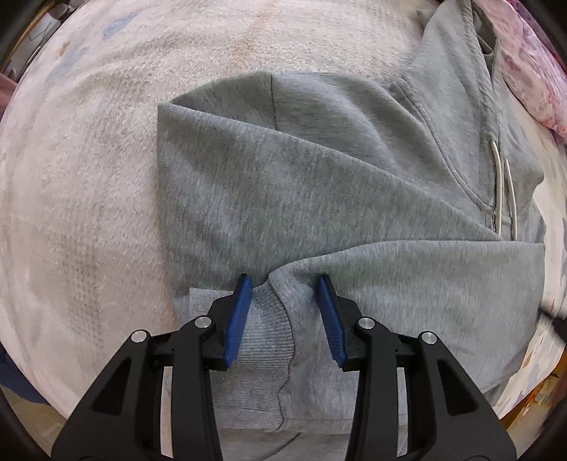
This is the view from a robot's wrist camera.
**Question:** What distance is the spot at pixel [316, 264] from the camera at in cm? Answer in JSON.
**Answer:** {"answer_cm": 11.8}

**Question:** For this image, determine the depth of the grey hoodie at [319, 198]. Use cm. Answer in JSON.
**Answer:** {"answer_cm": 12.4}

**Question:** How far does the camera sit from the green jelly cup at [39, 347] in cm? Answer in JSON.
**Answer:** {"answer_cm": null}

